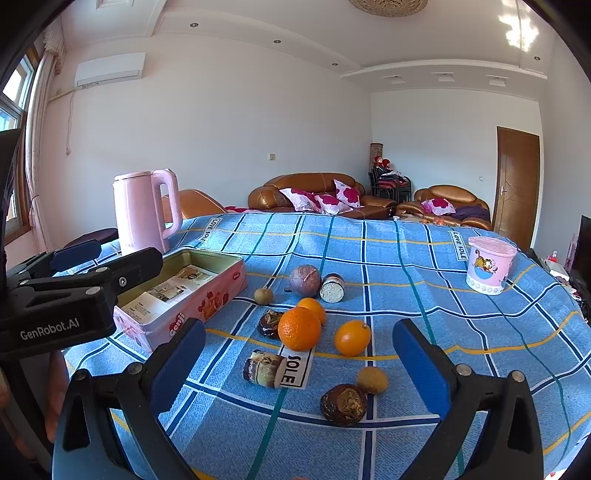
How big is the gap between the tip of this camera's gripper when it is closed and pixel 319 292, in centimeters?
20.6

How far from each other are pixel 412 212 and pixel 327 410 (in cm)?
342.8

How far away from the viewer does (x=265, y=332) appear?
238mm

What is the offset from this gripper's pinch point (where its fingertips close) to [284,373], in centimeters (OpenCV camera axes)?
(-1.4, 7.8, 6.7)

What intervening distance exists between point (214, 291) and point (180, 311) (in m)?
0.062

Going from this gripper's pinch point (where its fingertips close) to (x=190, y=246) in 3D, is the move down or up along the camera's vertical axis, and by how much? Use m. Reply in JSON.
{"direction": "up", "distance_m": 0.056}

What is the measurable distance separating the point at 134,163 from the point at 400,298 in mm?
2461

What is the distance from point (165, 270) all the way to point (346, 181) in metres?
3.435

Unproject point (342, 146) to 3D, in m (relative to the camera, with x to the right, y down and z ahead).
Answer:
(0.770, -1.893, 3.600)

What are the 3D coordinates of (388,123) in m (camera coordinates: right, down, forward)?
(1.829, -2.634, 3.771)

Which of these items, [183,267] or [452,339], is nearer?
[452,339]

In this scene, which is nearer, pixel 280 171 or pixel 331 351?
pixel 331 351

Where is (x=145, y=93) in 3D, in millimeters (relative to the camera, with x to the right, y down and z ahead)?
(-1583, -1673, 1494)

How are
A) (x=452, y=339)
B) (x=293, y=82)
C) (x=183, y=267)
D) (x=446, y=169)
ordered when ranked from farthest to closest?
(x=446, y=169) → (x=293, y=82) → (x=183, y=267) → (x=452, y=339)

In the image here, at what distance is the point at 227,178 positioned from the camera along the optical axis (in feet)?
8.081

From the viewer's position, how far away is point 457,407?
0.142 feet

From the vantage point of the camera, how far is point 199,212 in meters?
1.233

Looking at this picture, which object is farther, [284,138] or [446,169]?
[446,169]

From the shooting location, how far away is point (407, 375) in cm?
17.8

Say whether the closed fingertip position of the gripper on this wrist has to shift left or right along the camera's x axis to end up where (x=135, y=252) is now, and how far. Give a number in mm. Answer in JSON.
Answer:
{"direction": "left", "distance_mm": 96}

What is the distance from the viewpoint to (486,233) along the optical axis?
0.432m

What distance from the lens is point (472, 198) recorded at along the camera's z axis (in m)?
2.757

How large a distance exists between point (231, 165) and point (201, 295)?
100.26 inches

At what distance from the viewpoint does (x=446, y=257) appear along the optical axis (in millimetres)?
412

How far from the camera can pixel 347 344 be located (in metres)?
0.207

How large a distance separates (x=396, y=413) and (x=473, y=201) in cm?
387.6

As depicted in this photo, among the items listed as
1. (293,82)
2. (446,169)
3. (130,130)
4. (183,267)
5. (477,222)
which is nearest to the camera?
(183,267)
